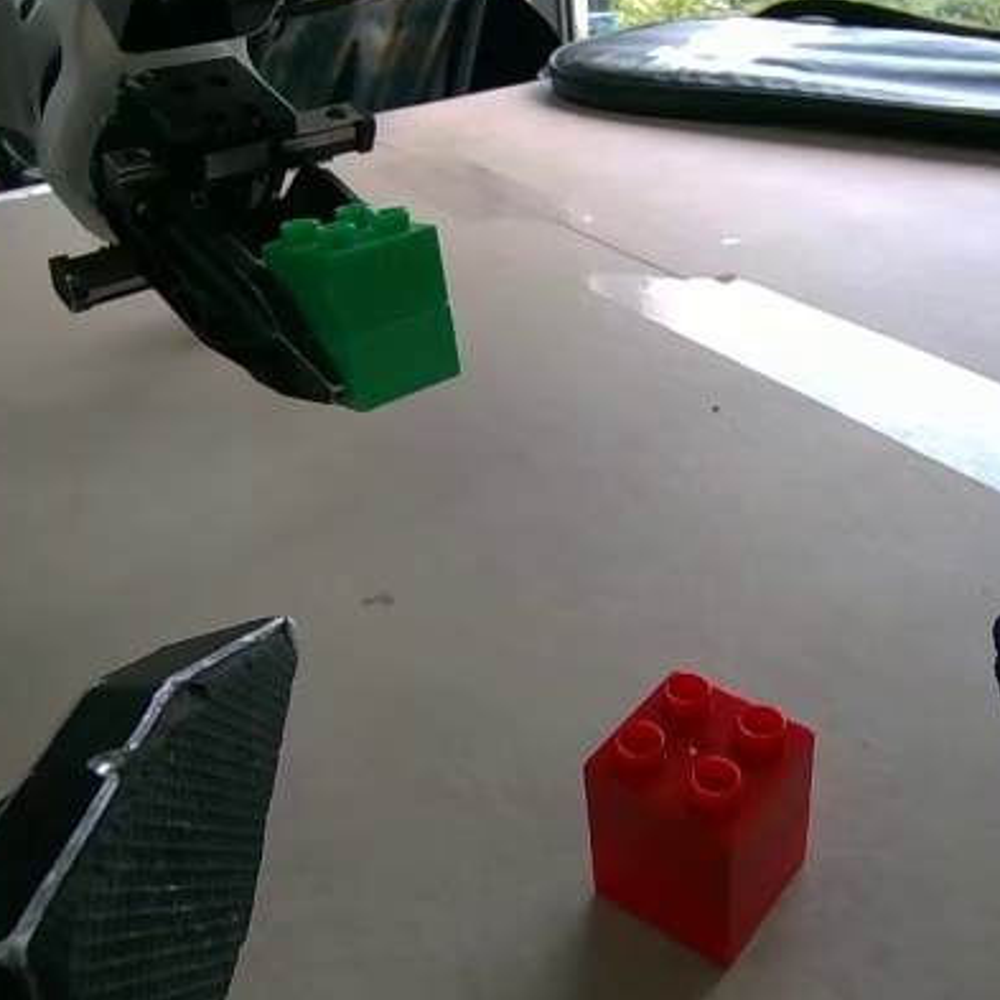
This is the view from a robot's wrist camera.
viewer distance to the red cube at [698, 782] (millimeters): 172
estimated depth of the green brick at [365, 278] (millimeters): 227
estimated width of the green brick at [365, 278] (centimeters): 3
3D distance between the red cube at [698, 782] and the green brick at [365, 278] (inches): 5
